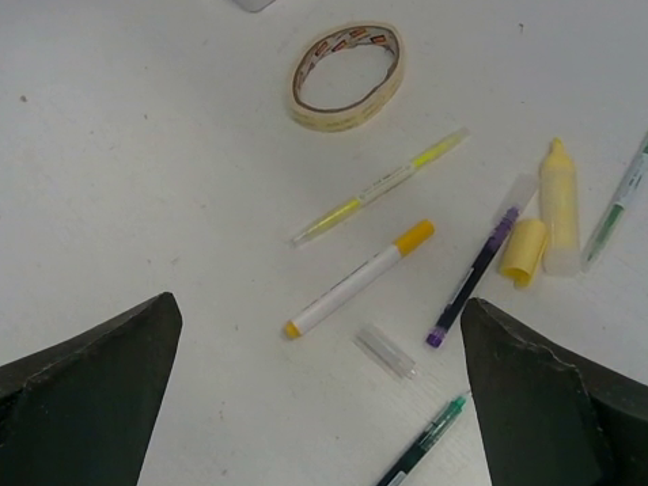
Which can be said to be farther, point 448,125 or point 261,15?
point 261,15

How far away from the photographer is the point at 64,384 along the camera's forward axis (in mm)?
90

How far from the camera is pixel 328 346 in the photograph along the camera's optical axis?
1.142 ft

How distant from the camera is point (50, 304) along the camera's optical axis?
14.68 inches

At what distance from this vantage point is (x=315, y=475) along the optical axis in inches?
12.61

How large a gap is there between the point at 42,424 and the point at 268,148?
0.337 meters

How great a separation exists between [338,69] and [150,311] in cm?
33.8

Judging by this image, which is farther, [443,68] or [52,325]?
[443,68]

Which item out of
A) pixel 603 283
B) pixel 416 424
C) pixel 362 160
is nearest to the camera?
pixel 416 424

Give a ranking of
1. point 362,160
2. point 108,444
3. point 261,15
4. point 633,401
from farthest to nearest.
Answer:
point 261,15 > point 362,160 > point 108,444 > point 633,401

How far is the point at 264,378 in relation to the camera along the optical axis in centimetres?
34.4

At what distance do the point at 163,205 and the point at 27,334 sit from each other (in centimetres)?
12.7

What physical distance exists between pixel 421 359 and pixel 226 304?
135 mm

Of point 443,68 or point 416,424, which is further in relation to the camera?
point 443,68

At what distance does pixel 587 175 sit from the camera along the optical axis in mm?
378

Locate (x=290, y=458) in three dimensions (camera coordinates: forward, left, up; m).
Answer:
(0.325, 0.021, -0.132)

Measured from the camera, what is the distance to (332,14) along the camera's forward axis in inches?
17.59

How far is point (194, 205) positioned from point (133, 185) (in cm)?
5.2

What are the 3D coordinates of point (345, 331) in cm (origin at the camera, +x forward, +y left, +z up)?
(35.0, -1.5, -5.9)

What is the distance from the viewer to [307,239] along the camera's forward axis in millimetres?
374

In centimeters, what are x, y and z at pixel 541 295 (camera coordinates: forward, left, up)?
(34.9, -14.5, -3.5)

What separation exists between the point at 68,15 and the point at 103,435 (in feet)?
1.536

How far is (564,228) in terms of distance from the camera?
0.351 metres
